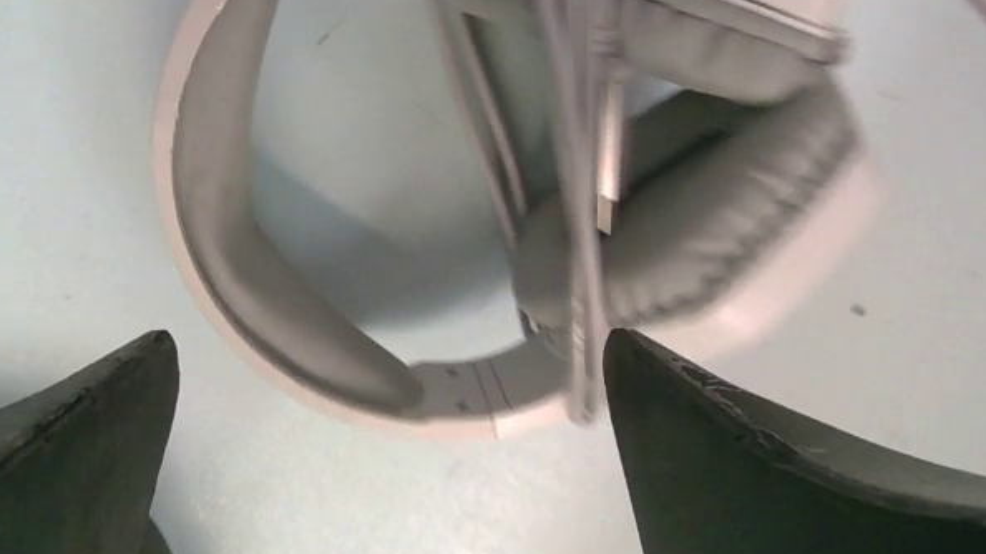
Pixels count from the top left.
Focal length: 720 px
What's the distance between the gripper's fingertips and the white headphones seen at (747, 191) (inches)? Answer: 4.0
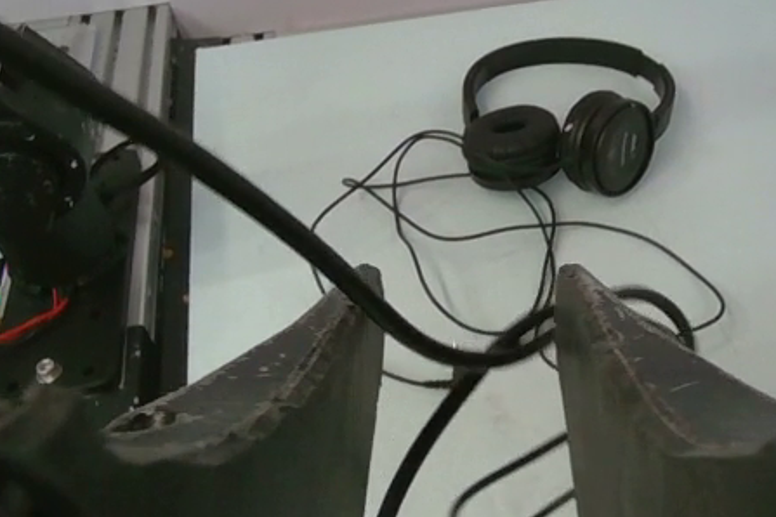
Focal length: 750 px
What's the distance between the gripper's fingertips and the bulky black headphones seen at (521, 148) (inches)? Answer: 13.7
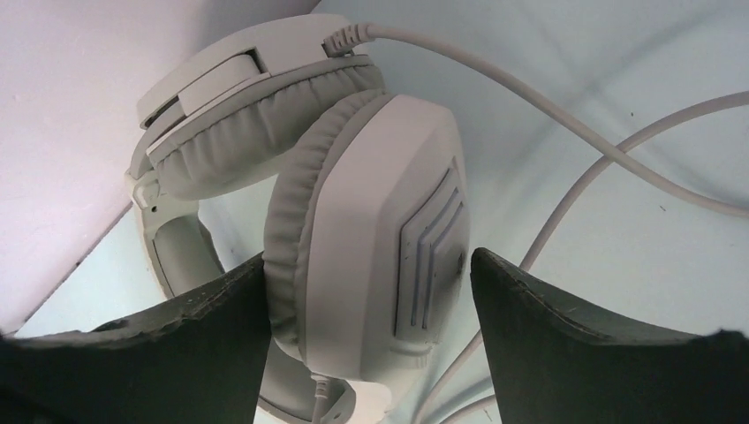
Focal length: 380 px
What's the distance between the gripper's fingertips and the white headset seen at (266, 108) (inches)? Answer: 2.7
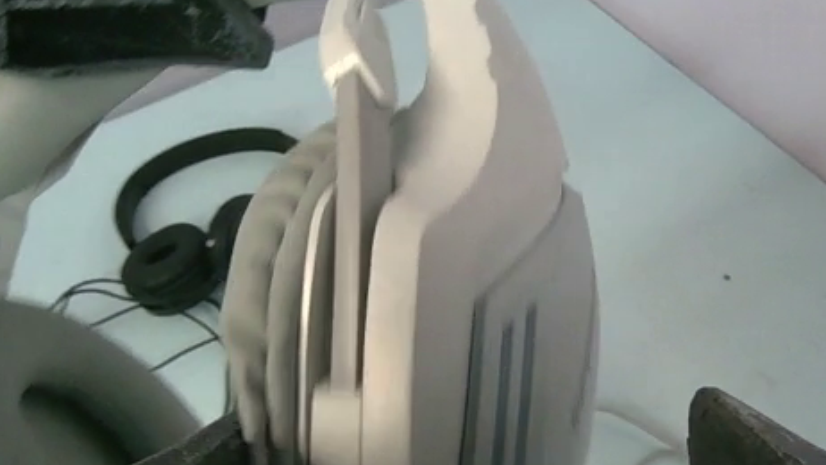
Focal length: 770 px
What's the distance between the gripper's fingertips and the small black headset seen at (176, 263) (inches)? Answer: 17.7
